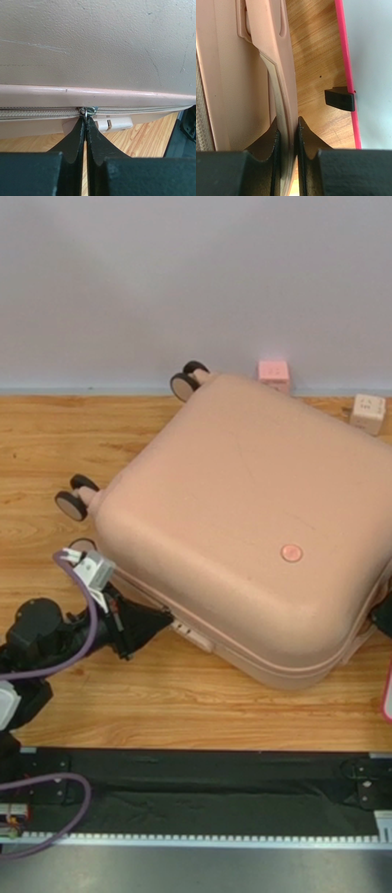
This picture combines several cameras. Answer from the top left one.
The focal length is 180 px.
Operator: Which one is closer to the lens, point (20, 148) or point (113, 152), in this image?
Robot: Point (113, 152).
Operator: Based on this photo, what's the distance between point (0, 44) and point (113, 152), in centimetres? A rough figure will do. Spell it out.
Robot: Six centimetres.
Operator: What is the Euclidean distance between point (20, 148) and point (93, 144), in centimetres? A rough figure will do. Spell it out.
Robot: Fifteen centimetres.
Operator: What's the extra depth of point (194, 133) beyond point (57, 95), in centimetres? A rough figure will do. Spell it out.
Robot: Thirty-three centimetres.
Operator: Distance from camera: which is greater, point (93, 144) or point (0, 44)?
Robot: Point (93, 144).
